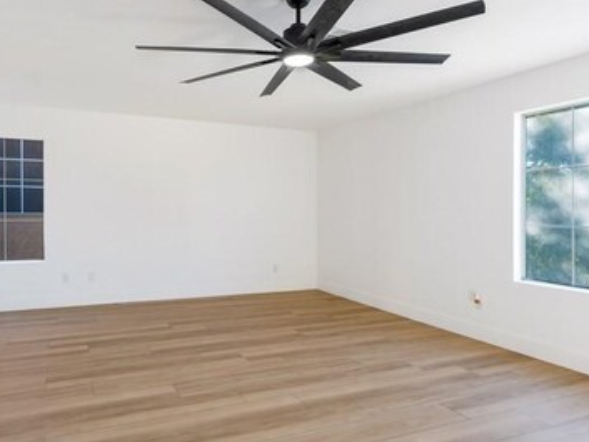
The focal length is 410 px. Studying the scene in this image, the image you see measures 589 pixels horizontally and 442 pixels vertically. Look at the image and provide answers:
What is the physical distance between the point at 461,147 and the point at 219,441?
3.59 meters

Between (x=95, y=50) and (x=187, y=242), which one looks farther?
(x=187, y=242)

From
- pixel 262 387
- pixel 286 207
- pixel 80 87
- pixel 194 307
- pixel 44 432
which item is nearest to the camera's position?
pixel 44 432

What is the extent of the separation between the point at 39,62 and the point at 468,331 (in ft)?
15.1

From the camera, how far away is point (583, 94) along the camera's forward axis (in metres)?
3.59

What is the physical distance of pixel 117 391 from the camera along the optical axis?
8.42ft

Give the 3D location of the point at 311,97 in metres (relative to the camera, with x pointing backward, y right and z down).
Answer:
(-4.44, 0.12, -1.31)

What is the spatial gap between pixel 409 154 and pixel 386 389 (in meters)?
2.85

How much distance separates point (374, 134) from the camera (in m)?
5.43

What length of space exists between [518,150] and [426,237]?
124 cm

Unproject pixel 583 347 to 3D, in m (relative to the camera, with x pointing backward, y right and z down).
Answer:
(-3.58, 2.12, 0.96)

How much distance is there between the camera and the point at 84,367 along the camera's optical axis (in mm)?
2896

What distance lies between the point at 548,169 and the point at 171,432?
3697mm

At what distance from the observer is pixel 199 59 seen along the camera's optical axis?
3150mm

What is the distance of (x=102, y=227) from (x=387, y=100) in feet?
12.1

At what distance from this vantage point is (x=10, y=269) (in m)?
4.29

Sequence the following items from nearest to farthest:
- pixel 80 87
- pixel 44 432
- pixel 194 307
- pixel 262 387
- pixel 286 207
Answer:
1. pixel 44 432
2. pixel 262 387
3. pixel 80 87
4. pixel 194 307
5. pixel 286 207

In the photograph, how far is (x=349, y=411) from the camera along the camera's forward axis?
258 cm

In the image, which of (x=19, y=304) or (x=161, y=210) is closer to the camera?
(x=19, y=304)

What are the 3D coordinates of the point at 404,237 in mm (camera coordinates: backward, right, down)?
(-5067, 1198, 193)

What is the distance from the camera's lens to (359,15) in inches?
101

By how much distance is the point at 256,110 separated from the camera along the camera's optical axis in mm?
4944
